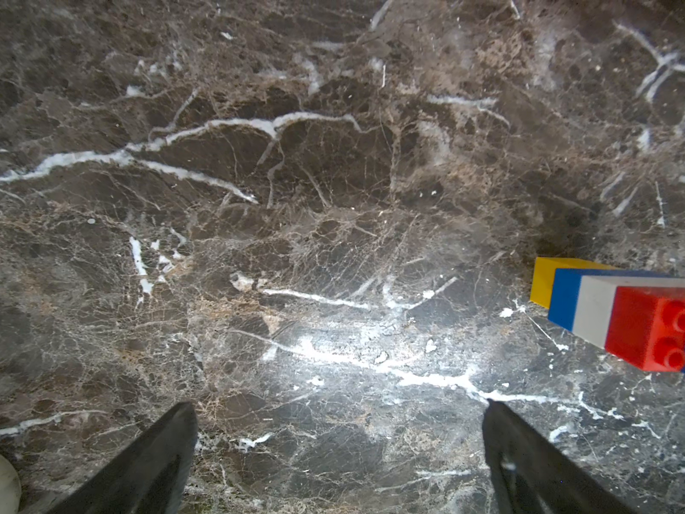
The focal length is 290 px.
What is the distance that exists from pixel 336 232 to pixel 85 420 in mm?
238

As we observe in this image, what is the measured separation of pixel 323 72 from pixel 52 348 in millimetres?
269

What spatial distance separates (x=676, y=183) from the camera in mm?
215

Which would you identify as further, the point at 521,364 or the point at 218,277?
the point at 521,364

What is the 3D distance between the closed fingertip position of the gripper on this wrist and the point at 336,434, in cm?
16.3

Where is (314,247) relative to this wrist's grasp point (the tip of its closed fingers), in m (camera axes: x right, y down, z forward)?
(-0.019, -0.057, 0.113)

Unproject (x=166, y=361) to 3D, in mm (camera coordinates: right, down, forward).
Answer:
(-133, 74, 216)

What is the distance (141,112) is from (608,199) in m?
0.331

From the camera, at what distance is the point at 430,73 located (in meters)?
0.193

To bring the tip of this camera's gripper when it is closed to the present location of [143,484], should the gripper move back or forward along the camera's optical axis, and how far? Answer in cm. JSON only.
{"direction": "back", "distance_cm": 2.6}

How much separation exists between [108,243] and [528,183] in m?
0.300

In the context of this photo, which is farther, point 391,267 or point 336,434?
point 336,434

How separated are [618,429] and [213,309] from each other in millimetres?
348

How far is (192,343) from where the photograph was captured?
0.215 m

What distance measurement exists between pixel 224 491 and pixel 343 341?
157mm

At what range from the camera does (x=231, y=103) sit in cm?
18.9

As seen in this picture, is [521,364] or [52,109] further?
[521,364]

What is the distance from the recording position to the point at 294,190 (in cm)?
20.1

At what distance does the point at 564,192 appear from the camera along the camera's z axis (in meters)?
0.211

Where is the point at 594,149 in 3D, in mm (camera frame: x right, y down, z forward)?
(179, -72, 207)

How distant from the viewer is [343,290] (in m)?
0.214

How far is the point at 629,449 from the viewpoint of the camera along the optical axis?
0.252 meters

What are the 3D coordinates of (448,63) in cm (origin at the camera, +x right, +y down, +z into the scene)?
(7.0, -12.0, 19.3)

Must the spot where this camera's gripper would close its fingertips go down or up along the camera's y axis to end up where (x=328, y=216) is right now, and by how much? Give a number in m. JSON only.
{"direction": "up", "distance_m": 0.078}

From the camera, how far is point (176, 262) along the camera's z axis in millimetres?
204
